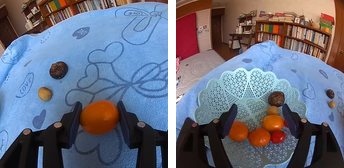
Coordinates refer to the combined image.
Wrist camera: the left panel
Estimate depth: the spot at (63, 156). Reply in plain English.
Answer: Roughly 4.6 in from the viewpoint.
What is the distance between the camera and the tan longan at (45, 93)? Reply in plain English.
Answer: Roughly 7.2 in.
Can you estimate how far the tan longan at (45, 93) is from the towel at (153, 59)? Reply in plain English.
Answer: About 7.7 in.
Tell me if the small orange at (99, 117) is nearer to the camera than 2 in.
Answer: no
